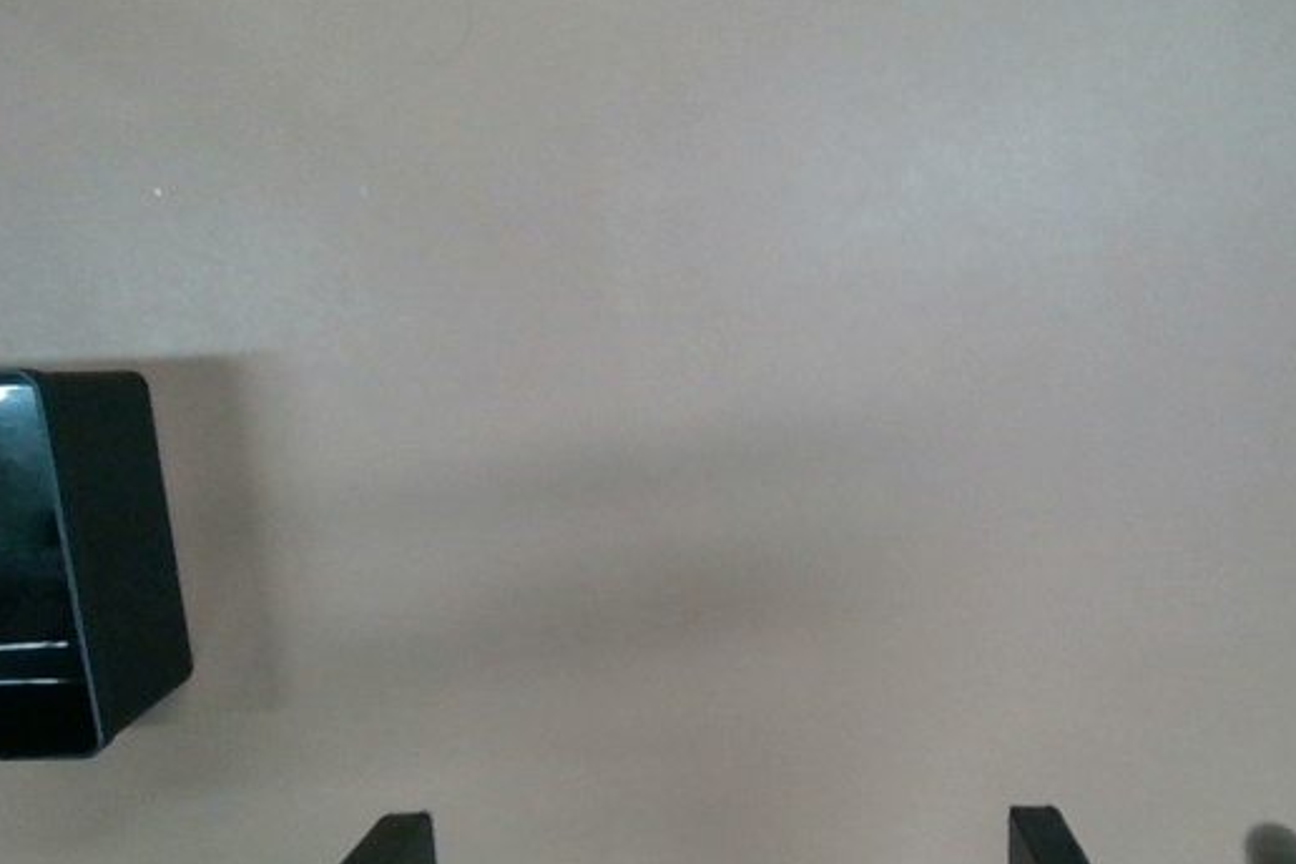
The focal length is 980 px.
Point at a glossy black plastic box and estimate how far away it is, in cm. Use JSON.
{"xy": [81, 606], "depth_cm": 56.0}
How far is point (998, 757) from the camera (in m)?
0.666
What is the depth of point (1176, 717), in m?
0.652
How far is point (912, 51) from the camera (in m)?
0.587
